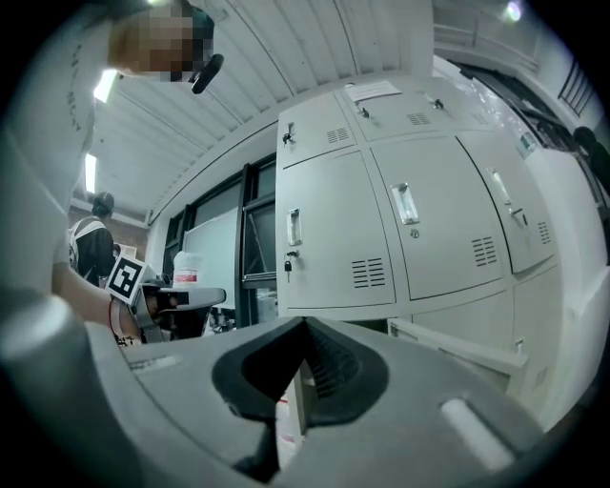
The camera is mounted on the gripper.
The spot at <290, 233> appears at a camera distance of 40.3 centimeters.
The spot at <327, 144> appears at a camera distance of 42.4 centimeters.
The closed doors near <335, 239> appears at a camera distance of 34.9 centimeters.
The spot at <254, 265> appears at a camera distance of 153.8 centimeters.
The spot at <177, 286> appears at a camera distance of 96.8 centimeters.
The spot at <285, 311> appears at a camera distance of 36.0 centimeters.
